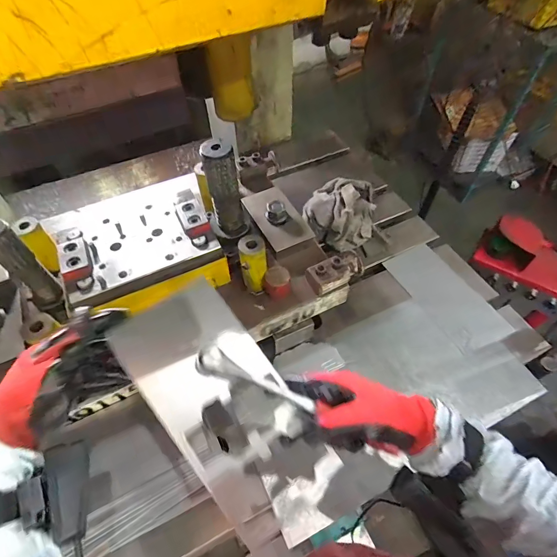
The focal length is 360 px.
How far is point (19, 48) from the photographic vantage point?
104mm

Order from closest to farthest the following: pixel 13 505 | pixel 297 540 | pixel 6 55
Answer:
pixel 6 55
pixel 13 505
pixel 297 540

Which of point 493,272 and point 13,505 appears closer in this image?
point 13,505

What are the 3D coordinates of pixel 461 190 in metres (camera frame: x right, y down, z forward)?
(1.323, -0.634, 2.616)

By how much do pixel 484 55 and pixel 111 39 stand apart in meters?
1.46

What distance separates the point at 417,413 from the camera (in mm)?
346

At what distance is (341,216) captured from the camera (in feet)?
2.61

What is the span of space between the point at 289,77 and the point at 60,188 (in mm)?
913

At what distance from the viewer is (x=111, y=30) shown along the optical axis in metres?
0.11

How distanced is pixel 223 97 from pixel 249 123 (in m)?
0.68

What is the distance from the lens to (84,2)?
0.10 metres

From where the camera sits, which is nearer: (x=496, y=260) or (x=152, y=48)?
(x=152, y=48)

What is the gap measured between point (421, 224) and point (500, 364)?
0.37 meters

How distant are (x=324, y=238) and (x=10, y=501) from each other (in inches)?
27.39

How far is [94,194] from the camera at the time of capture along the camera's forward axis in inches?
49.38

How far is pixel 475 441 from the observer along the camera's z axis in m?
0.35

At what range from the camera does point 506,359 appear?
662mm

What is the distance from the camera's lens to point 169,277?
53.8cm

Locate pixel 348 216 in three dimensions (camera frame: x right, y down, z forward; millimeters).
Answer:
(156, -137, 799)

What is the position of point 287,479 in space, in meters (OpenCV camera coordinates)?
(0.014, 0.307, 0.546)

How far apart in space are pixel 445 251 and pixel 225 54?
684mm

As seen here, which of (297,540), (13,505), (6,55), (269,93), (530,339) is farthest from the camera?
(269,93)
